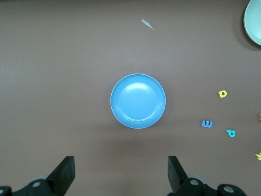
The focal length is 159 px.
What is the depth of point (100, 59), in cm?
58.3
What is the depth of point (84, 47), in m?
0.582
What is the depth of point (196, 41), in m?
0.563
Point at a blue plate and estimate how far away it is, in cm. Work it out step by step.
Location: (138, 100)
Edge pixels: (110, 101), (165, 101)
Span in the image = 165 − 110 = 55 px
Real span ≈ 19.8 cm
Depth = focal length × real span ÷ span in the image = 159 × 19.8 ÷ 55 = 57.2 cm
